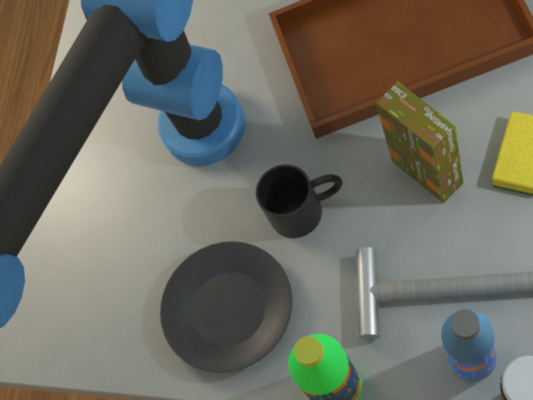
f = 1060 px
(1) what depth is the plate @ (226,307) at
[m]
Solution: 1.3
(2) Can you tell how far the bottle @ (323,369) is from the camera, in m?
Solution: 1.1
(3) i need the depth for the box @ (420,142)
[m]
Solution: 1.2
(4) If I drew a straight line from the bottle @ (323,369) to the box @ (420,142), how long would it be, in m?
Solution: 0.3
